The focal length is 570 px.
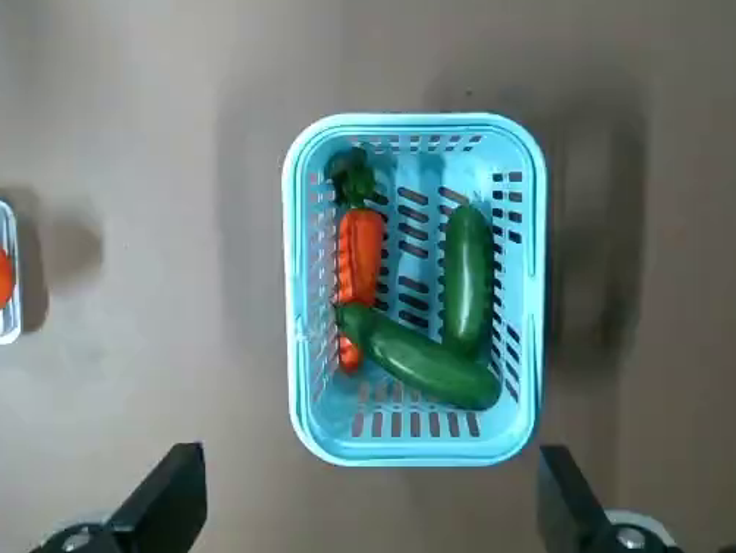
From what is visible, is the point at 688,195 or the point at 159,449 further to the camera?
the point at 159,449

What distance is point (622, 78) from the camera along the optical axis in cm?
53.8

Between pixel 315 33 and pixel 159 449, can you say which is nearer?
pixel 315 33

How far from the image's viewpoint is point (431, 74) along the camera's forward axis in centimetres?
55.0

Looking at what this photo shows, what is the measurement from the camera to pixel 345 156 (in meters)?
0.52

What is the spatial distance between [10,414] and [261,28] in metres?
0.49

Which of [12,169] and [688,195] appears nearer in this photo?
[688,195]

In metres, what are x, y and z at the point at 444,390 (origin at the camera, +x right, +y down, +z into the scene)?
(0.070, 0.103, 0.512)

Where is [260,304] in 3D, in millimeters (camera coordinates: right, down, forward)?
(-111, 29, 602)

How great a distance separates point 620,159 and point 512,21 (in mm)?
175

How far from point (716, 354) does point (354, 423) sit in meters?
0.39

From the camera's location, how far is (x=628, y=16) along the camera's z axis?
1.731ft

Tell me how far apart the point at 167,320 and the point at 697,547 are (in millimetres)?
628

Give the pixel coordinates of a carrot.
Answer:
[358, 263]

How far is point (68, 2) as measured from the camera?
1.851 feet

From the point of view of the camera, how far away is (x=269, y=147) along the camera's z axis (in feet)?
1.88

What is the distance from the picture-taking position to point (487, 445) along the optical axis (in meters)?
0.46

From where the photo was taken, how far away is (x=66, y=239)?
605 mm
